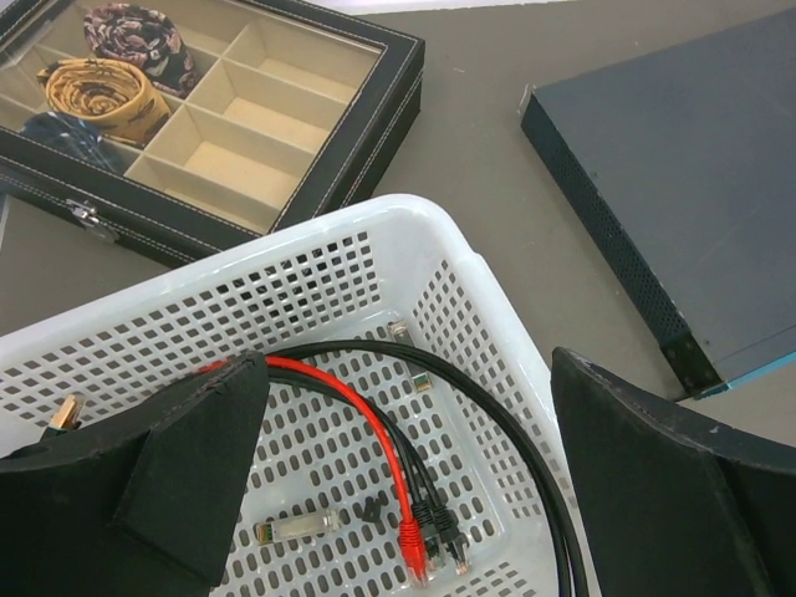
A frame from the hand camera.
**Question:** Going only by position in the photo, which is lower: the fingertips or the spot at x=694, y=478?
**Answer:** the spot at x=694, y=478

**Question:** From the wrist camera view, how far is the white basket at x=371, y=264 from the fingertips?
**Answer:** about 18.2 centimetres

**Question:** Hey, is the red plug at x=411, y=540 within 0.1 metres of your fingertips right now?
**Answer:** no

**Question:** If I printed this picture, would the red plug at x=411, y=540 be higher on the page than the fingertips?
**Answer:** no

